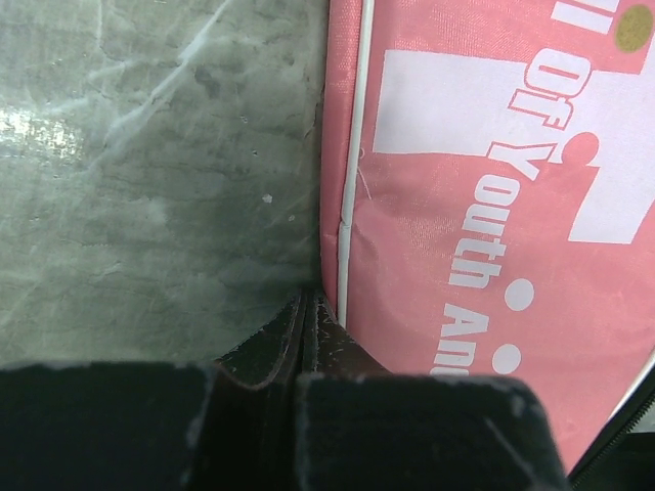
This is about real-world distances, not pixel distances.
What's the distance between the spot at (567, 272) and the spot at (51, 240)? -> 17.5 centimeters
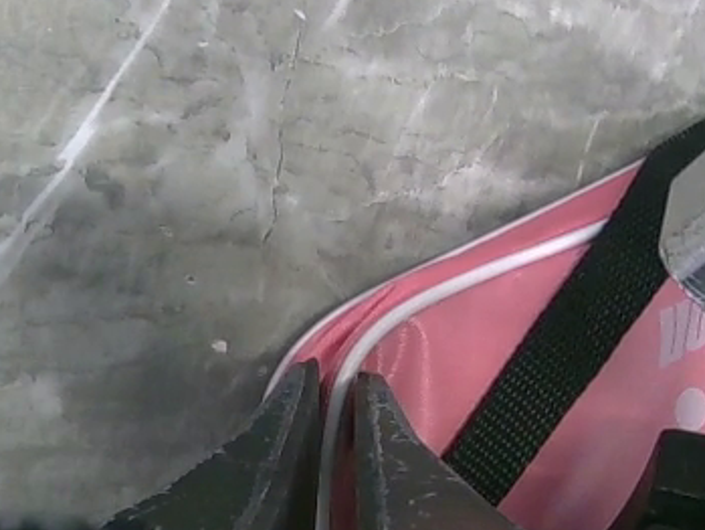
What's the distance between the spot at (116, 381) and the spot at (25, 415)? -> 1.7 centimeters
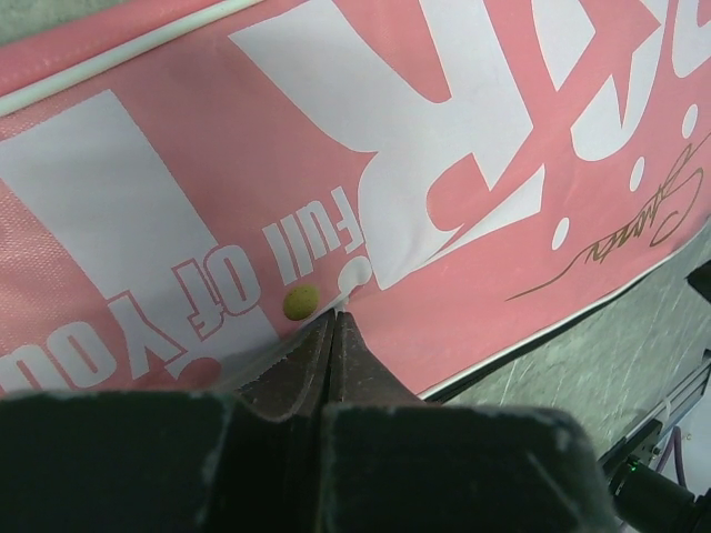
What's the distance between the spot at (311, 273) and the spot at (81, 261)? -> 6.1 centimeters
